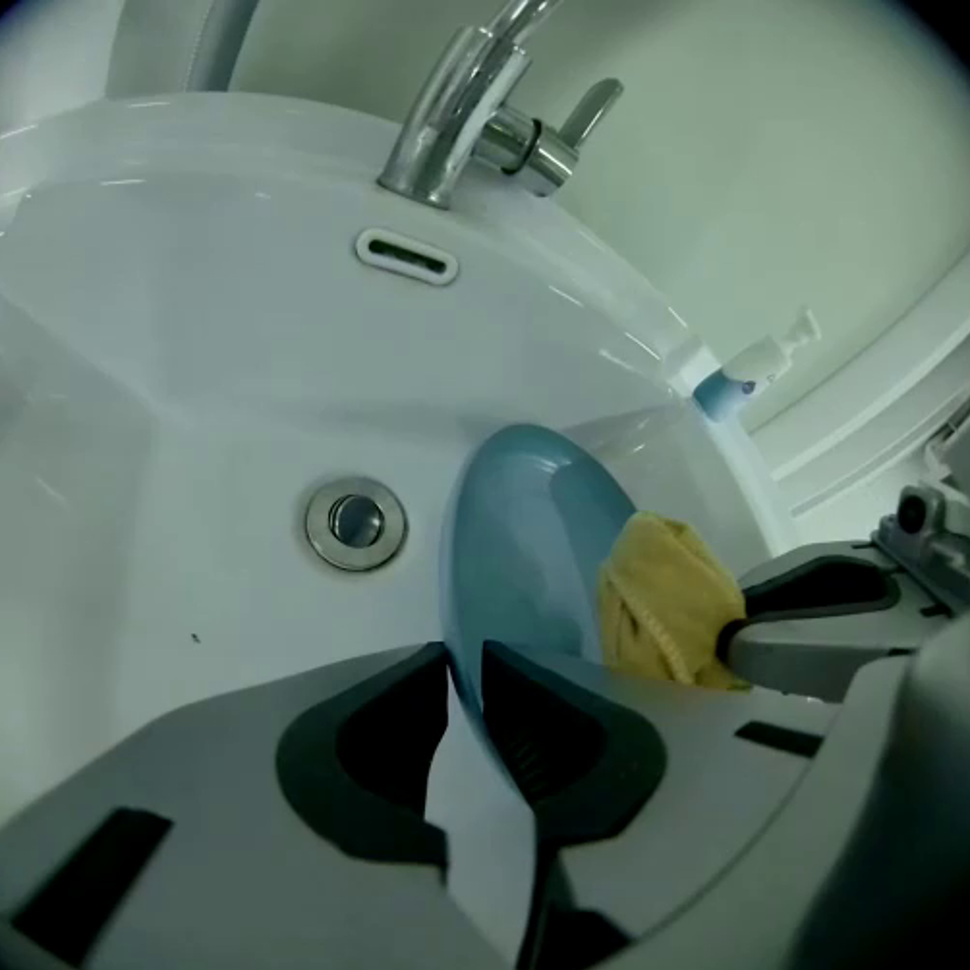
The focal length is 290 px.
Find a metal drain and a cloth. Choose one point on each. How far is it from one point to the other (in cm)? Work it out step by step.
Metal drain: at (354, 520), depth ~ 17.3 cm
Cloth: at (669, 599), depth ~ 11.2 cm
Gap across the image ~ 16.3 cm
Depth gap = 17.3 - 11.2 = 6.1 cm
Distance = sqrt(gap across the image**2 + depth gap**2) = sqrt(16.3**2 + 6.1**2) = 17.4 cm
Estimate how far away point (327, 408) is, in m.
0.176
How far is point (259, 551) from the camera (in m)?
0.140
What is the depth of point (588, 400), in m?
0.232
